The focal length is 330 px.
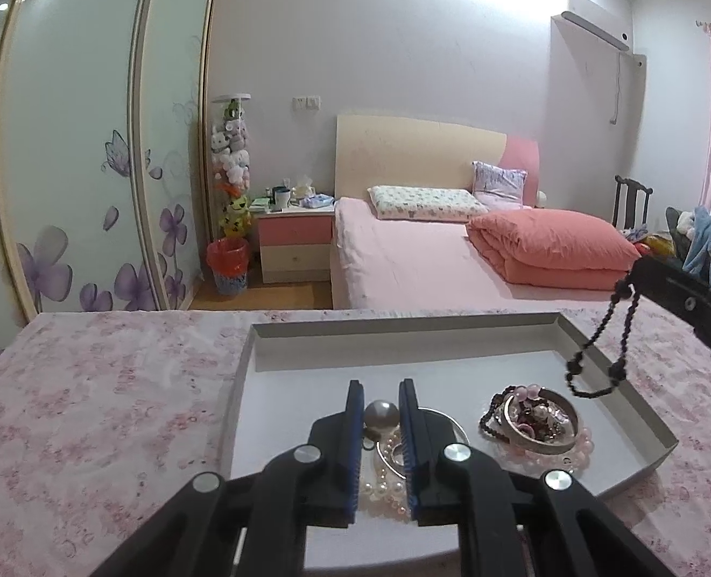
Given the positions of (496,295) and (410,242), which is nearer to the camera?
(496,295)

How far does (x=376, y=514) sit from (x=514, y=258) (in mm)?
1178

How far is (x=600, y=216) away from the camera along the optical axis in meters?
2.363

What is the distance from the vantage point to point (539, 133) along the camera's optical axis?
2034 mm

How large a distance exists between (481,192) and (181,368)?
2153 mm

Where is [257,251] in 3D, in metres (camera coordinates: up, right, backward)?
(0.239, -0.623, -2.024)

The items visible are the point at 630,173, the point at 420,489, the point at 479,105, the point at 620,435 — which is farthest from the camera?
the point at 630,173

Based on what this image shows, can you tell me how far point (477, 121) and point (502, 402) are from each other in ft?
7.496

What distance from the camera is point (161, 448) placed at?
0.634 feet

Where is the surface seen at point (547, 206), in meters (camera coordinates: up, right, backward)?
(0.691, 1.532, -2.302)

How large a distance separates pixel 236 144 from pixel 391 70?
1085 mm

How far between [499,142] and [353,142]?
101.8 centimetres

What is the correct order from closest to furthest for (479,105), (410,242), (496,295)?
(496,295)
(410,242)
(479,105)

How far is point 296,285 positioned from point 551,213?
147.3 centimetres

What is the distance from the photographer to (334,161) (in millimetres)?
2056

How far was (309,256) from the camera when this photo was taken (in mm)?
1960

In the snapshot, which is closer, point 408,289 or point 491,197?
point 408,289

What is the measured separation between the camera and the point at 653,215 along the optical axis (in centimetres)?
189.3

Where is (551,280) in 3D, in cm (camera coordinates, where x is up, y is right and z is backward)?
(4.2, 75.6, -112.3)

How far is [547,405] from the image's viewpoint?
0.222 m

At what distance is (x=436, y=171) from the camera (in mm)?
2063

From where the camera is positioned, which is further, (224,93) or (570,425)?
(224,93)

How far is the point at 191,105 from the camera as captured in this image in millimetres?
1599
